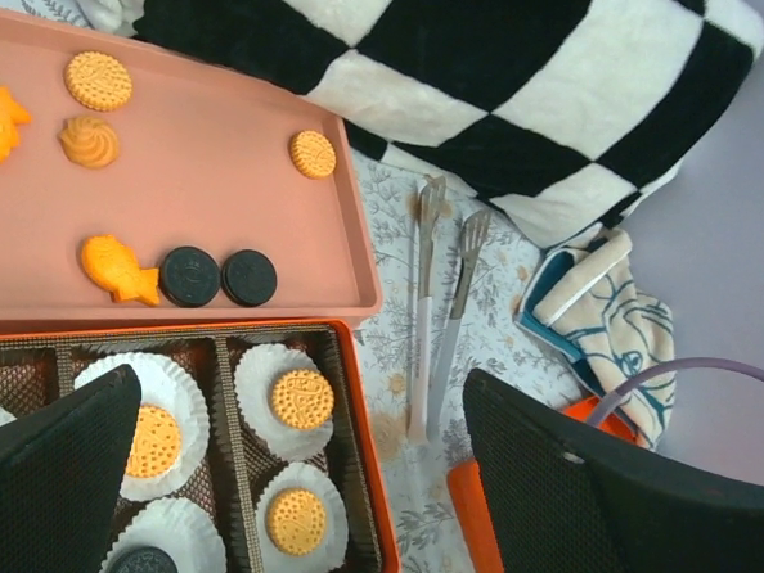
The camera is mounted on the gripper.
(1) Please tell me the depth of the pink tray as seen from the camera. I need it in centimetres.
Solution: Approximately 45.3 cm
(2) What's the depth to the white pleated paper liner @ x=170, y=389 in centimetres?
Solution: Approximately 39.2 cm
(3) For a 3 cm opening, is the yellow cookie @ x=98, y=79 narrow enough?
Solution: No
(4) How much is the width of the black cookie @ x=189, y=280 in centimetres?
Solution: Approximately 4.5 cm
